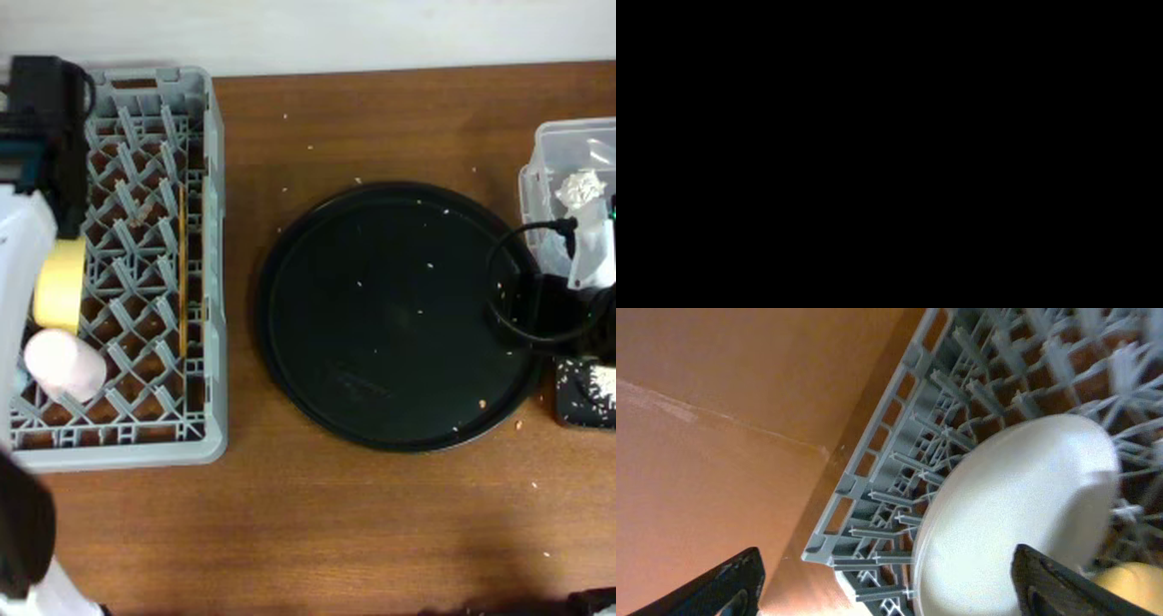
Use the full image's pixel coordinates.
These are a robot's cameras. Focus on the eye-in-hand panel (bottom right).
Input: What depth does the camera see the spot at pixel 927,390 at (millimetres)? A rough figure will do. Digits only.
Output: 389
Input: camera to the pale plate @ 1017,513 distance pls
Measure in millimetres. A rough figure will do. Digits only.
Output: 242
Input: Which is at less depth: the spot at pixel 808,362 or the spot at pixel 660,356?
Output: spot at pixel 660,356
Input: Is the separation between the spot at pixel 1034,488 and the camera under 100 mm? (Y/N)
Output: N
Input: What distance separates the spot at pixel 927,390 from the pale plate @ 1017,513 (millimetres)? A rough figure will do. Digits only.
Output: 215
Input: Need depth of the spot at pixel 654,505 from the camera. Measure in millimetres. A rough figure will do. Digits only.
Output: 419
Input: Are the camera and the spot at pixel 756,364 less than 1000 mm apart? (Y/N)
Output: Y
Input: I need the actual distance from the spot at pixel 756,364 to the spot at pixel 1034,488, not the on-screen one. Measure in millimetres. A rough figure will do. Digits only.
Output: 410
